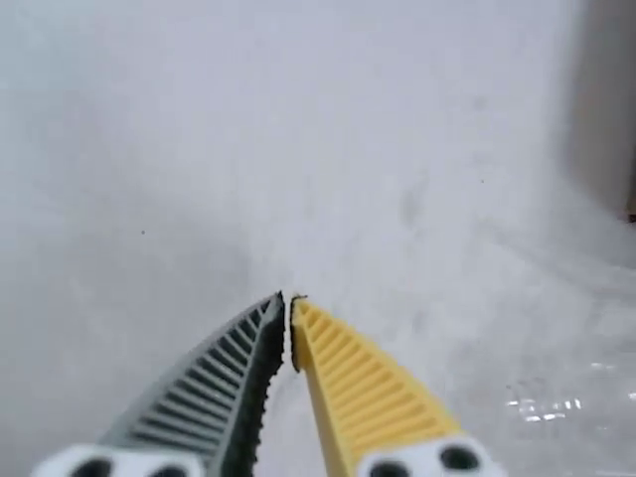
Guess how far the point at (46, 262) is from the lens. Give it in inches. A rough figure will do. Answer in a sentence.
The depth of the point at (46, 262) is 8 inches.

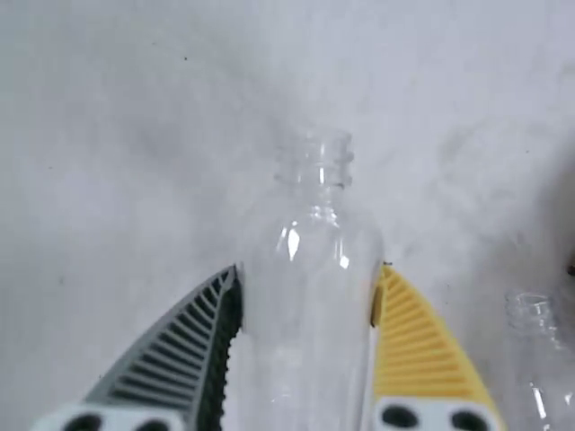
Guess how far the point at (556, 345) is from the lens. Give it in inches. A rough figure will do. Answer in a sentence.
The depth of the point at (556, 345) is 8 inches.

